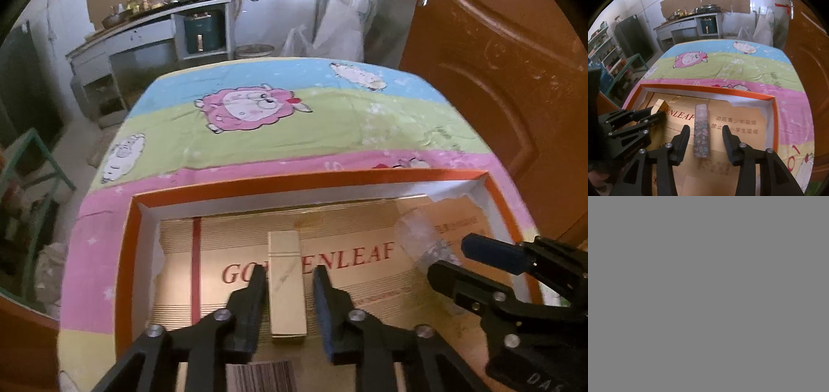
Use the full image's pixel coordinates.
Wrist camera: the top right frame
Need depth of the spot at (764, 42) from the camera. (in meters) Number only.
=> 0.784
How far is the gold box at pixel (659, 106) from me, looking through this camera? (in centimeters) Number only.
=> 16.1
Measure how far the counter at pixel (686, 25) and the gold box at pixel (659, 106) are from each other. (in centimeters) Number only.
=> 153.3
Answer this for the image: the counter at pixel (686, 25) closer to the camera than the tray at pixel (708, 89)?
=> Nope.
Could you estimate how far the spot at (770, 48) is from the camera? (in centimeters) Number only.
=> 26.7
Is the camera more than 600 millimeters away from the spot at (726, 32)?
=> Yep.
